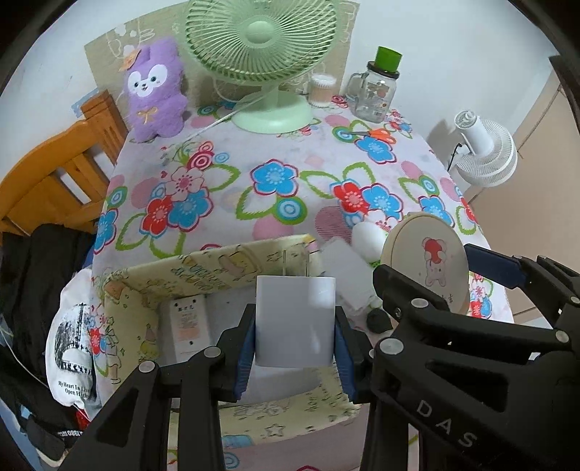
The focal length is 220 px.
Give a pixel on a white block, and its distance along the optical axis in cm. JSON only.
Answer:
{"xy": [344, 268], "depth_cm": 24.9}

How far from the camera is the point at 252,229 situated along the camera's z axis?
0.962 feet

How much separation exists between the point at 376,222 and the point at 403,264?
20.8cm

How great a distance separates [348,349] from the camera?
0.078m

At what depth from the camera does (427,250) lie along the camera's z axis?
12.2cm

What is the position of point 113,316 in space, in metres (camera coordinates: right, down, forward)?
(-0.160, 0.057, 0.146)

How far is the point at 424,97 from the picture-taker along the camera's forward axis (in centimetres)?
50.3

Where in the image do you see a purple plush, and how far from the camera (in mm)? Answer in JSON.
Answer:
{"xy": [154, 91], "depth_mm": 274}

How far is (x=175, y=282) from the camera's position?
0.620 feet

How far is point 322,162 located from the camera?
1.168 ft

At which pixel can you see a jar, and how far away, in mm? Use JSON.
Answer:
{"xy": [377, 91], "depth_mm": 355}

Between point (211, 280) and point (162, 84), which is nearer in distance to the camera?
point (211, 280)

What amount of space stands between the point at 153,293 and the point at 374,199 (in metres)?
0.334

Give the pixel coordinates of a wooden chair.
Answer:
(54,178)

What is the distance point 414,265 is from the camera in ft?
0.388

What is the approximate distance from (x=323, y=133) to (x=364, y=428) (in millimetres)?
489

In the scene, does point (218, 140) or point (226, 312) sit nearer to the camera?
point (226, 312)

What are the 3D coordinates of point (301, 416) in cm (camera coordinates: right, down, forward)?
(0.7, 12.4, 13.5)

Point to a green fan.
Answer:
(261, 47)

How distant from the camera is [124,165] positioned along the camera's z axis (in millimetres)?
336

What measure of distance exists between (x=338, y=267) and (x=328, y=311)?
150 mm

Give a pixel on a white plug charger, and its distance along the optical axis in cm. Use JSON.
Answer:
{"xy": [294, 319], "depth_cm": 10.2}

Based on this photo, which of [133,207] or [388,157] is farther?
[388,157]
